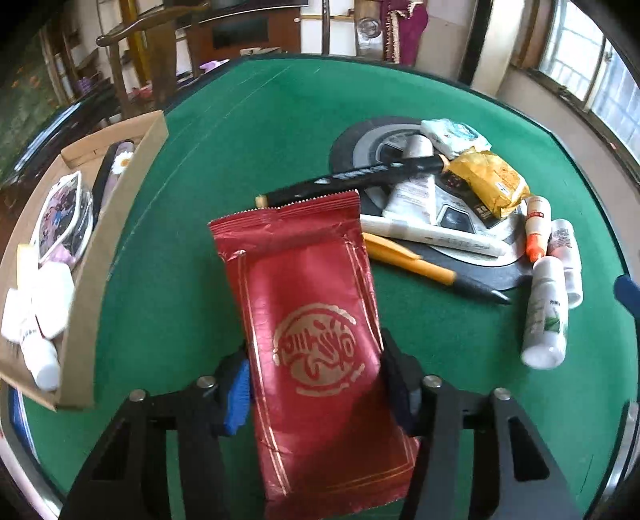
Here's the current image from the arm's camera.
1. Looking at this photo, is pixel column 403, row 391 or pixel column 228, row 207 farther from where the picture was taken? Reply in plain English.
My answer is pixel column 228, row 207.
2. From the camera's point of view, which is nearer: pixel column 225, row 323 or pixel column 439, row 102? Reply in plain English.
Going with pixel column 225, row 323.
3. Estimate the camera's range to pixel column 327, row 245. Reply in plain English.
That's 0.118 m.
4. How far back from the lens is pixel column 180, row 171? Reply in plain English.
0.199 m or so.
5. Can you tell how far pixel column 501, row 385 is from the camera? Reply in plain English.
0.114 m or so.
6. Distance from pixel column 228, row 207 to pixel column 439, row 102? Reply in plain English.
Roughly 0.377 m in a straight line.
